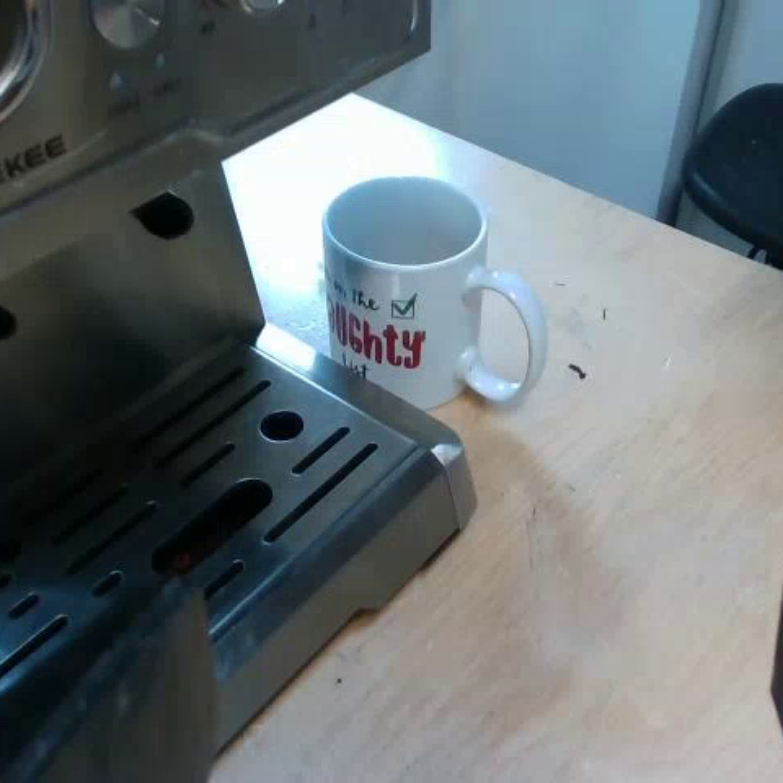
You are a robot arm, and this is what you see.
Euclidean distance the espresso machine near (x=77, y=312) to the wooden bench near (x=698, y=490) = 29.6 centimetres
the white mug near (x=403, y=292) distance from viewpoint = 46.1 centimetres
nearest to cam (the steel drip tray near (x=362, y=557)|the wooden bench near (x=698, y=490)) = The steel drip tray
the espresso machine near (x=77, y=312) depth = 38.1 centimetres
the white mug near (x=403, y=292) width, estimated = 10.2 centimetres
